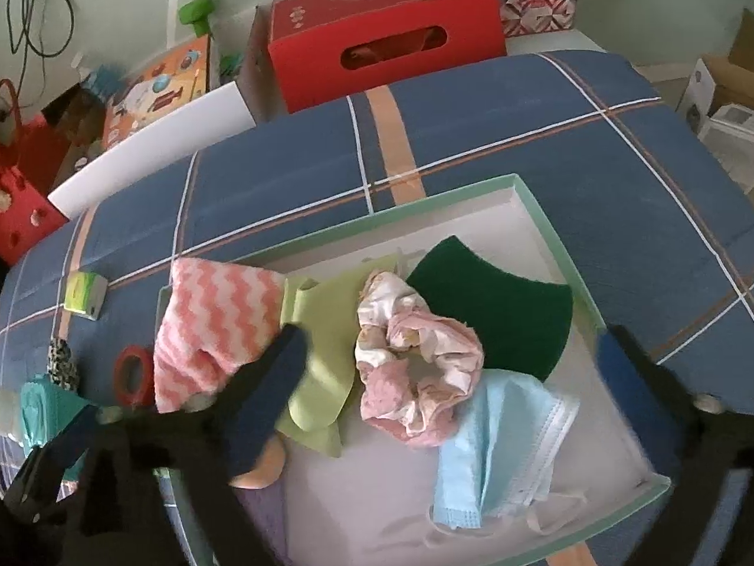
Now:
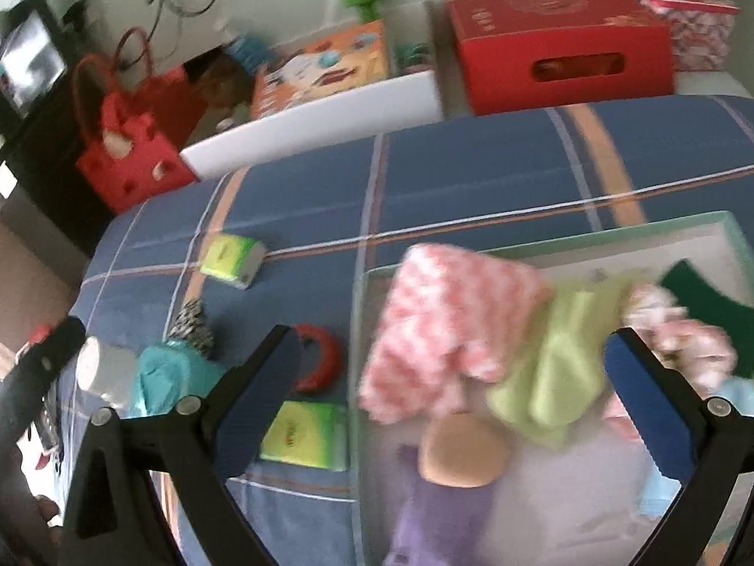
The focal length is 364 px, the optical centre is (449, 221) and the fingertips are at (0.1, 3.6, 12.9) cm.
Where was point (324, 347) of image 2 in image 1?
[145, 364]
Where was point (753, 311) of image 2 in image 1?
[549, 287]
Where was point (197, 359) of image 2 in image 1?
[51, 387]
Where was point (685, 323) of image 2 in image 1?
[412, 315]
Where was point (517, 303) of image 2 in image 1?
[245, 306]
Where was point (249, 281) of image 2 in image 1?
[97, 312]
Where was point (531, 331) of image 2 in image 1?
[274, 333]
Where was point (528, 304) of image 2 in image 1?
[261, 306]
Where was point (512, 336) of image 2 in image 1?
[252, 339]
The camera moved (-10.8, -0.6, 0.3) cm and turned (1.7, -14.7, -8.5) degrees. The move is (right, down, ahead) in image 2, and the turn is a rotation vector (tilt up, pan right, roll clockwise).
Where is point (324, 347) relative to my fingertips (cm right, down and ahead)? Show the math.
Same point in image 1: (145, 364)
Lens distortion: too large to triangulate
Depth by eye ≈ 24.8 cm
Right of the camera ≈ -9.3 cm
Down from the camera ≈ 9.3 cm
From the fingertips = (right, down, depth) - fingertips = (-9.3, 9.3, 24.8) - (0.1, 3.6, 12.9) = (-9.4, 5.7, 11.9) cm
Would closing now pinch that exact spot? no
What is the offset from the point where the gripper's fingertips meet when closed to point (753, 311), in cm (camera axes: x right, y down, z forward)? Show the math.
Same point in image 1: (549, 287)
Lens distortion: too large to triangulate
Depth by eye ≈ 17.9 cm
Right of the camera ≈ 20.8 cm
Down from the camera ≈ 6.2 cm
From the fingertips = (right, down, depth) - fingertips = (20.8, 6.2, 17.9) - (0.1, 3.6, 12.9) = (20.7, 2.6, 5.0) cm
Would closing now pinch that exact spot? no
